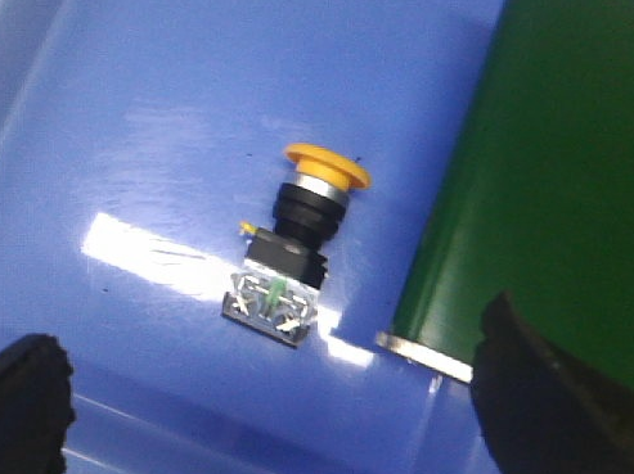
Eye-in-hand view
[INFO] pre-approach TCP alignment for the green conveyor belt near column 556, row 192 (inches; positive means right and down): [3.7, -0.4]
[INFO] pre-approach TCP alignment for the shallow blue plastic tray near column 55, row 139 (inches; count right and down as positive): [-3.6, -0.4]
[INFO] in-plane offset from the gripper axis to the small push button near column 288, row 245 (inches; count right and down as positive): [0.3, 0.9]
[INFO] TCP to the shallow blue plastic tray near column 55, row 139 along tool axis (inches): 7.0
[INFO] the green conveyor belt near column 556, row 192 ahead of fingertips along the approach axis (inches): 4.0
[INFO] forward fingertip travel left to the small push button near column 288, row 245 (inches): 5.2
